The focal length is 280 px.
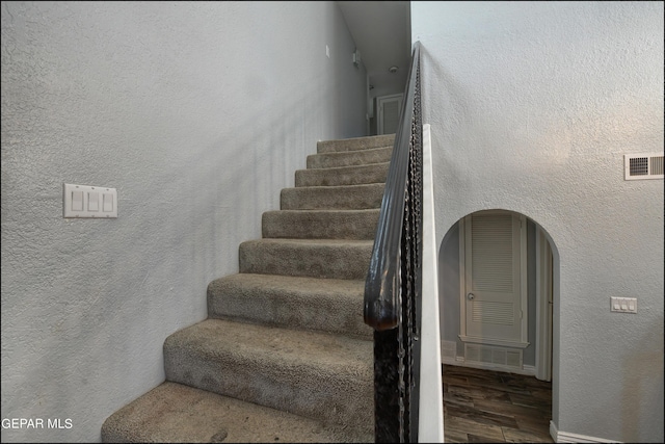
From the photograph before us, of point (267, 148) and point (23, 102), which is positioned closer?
point (23, 102)

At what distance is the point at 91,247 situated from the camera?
2.85 ft

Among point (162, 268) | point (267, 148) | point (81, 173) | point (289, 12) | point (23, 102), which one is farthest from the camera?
point (289, 12)

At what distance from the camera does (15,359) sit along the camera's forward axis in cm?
70

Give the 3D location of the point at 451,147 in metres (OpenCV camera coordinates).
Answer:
(1.01, -0.64, 2.42)

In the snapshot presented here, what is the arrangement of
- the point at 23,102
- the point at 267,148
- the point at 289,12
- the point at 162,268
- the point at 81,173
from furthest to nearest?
the point at 289,12 > the point at 267,148 > the point at 162,268 > the point at 81,173 > the point at 23,102

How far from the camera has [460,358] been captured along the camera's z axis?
4105 millimetres

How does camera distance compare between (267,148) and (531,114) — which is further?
(531,114)

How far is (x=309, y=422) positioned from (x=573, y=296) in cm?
243

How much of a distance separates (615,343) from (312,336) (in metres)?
2.57

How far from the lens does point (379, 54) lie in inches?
179

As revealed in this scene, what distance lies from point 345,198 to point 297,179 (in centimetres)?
58

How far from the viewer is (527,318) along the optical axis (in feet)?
12.6

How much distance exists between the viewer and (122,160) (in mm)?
966

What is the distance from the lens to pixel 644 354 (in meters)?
2.15

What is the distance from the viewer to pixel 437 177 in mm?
2465

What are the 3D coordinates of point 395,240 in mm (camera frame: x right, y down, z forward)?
(127, 38, 574)

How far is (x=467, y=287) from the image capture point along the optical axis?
13.4 ft

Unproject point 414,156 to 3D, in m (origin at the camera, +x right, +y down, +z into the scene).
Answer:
(0.35, -0.28, 1.23)

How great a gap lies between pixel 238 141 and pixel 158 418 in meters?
1.28

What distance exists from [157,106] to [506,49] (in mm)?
2604

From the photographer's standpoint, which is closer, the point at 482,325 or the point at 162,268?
the point at 162,268

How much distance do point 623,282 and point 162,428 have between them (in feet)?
9.69
